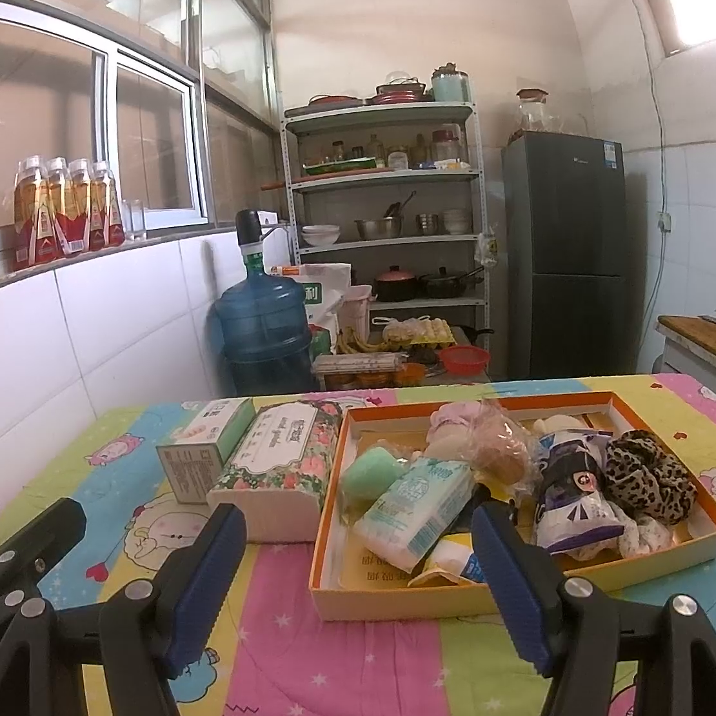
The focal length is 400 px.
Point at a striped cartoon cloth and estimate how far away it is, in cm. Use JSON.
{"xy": [366, 675], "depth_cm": 18.1}
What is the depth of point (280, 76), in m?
1.739
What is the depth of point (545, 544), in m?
0.222
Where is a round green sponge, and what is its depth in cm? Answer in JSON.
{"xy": [369, 472], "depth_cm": 29.7}
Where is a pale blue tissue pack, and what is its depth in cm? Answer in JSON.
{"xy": [417, 511], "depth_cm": 23.7}
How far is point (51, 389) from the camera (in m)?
0.468
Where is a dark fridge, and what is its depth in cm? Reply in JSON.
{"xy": [566, 249], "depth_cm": 161.9}
